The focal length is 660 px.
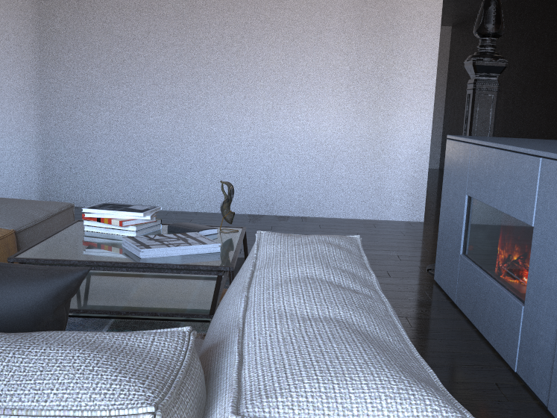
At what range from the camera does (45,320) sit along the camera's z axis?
1.00m

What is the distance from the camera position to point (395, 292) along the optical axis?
3529 mm

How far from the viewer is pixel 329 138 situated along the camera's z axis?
577cm

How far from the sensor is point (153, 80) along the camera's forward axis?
5715 mm

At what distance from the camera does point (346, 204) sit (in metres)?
5.86

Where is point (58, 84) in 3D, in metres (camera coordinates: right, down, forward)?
(-1.86, -1.05, 5.72)

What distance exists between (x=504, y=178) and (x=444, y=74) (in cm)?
924

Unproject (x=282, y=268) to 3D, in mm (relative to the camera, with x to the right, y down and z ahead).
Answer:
(9, 112, 1244)

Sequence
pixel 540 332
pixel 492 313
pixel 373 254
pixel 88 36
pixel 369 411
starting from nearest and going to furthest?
pixel 369 411 < pixel 540 332 < pixel 492 313 < pixel 373 254 < pixel 88 36

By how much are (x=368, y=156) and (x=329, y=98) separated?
609mm

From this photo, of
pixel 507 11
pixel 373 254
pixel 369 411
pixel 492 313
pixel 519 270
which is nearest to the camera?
pixel 369 411

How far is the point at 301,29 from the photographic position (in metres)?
5.64

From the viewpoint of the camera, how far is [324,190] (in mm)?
5846

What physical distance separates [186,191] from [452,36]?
7072 mm

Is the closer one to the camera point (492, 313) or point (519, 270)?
point (519, 270)

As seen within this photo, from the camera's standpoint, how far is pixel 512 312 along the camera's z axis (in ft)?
8.18

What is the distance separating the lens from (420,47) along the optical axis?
18.5 ft

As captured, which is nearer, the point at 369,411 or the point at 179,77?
the point at 369,411

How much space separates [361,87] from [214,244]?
3.58 m

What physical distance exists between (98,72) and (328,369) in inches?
212

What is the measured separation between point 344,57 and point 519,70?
326 centimetres

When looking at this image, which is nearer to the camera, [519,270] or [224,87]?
[519,270]

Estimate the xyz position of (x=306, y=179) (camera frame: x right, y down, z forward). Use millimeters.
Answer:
(244, -258, 5833)
